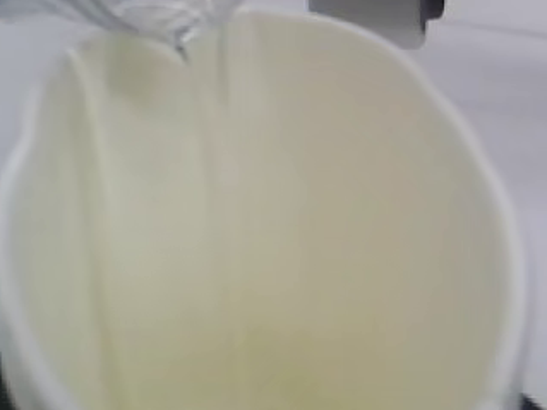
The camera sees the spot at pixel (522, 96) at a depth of 36.8 centimetres.
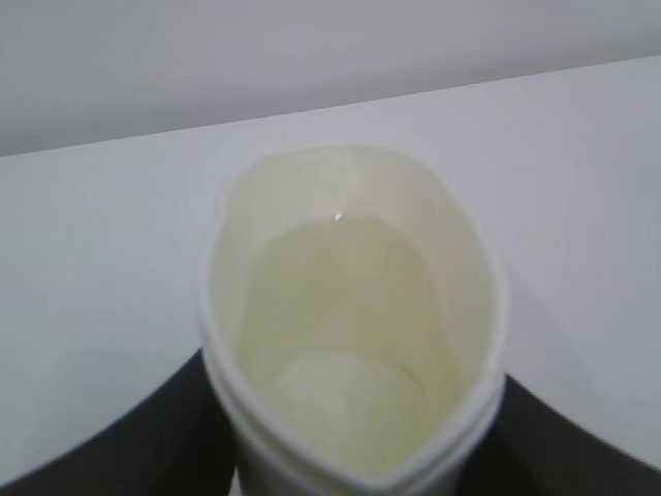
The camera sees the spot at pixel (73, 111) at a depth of 33.4 centimetres.
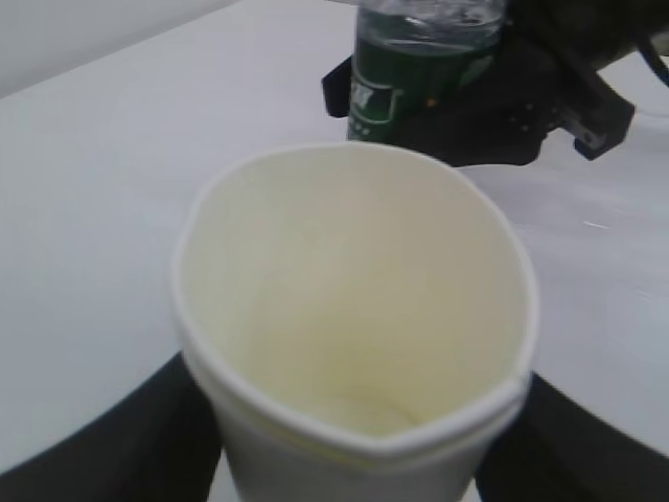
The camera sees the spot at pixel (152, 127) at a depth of 38.0 centimetres.
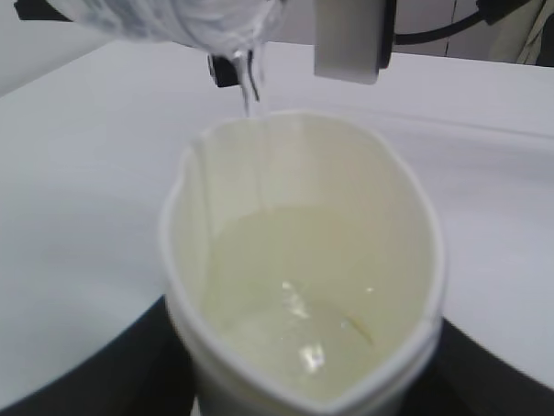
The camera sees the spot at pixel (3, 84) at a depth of 49.4 centimetres.
